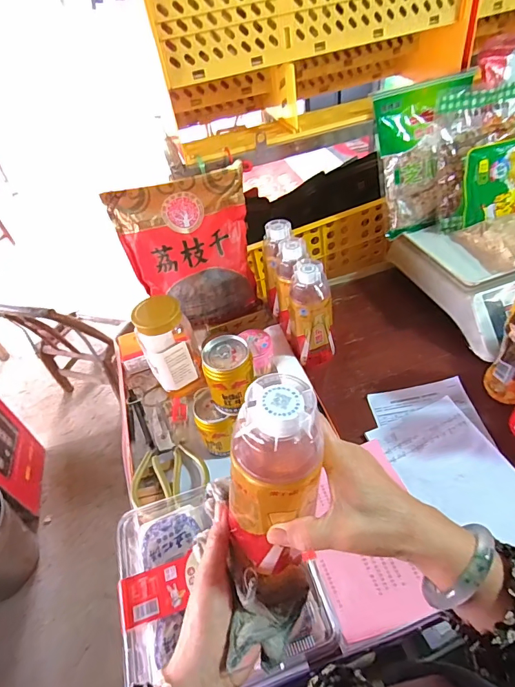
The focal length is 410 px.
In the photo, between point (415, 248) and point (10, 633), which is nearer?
point (415, 248)

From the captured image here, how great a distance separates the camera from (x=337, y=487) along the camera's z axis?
282 millimetres

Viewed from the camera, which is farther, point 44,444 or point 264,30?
point 44,444

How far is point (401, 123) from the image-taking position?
25.16 inches

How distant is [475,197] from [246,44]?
0.41m

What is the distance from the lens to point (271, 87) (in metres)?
0.66

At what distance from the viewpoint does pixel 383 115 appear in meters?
0.64

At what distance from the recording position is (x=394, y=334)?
0.68 metres

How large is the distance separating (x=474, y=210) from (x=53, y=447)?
1.57 meters

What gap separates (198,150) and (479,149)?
422 mm

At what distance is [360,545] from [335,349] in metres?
0.43

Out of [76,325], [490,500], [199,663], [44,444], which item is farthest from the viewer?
[44,444]

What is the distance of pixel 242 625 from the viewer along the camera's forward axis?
12.12 inches

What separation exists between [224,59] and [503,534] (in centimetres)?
68.7

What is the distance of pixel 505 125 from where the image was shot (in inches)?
24.54

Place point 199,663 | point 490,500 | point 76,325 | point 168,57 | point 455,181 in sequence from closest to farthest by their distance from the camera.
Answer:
point 199,663 → point 490,500 → point 168,57 → point 455,181 → point 76,325

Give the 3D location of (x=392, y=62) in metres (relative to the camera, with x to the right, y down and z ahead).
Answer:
(0.245, -0.506, 0.745)

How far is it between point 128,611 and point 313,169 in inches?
93.48

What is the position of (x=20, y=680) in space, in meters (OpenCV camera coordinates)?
(-0.606, 0.863, 1.067)

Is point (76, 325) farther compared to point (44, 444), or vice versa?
point (44, 444)

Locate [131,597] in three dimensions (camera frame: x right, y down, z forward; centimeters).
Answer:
(-12.7, 25.8, 42.1)

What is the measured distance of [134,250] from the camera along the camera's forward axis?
637mm

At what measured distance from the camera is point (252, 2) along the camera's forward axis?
0.53 meters
